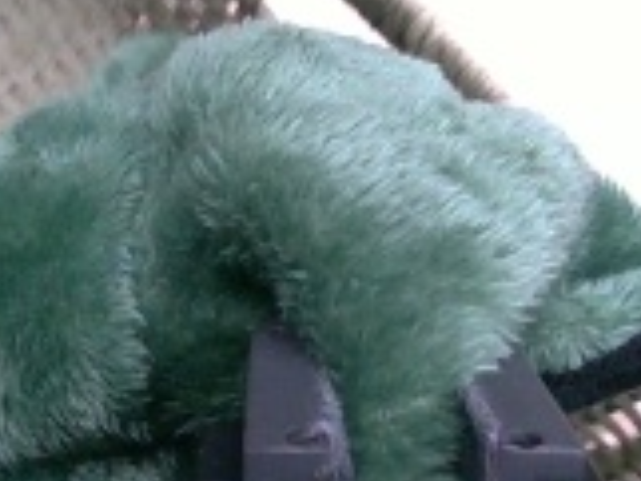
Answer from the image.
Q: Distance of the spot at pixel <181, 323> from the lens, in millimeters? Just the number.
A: 105
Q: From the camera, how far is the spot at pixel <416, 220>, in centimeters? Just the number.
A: 9.3
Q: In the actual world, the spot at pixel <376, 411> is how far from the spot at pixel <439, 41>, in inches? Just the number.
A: 5.0
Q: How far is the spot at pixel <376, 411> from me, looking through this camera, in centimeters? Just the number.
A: 8.7
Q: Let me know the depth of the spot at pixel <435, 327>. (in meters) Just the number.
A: 0.090
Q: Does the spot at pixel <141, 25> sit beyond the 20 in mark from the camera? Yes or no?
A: no
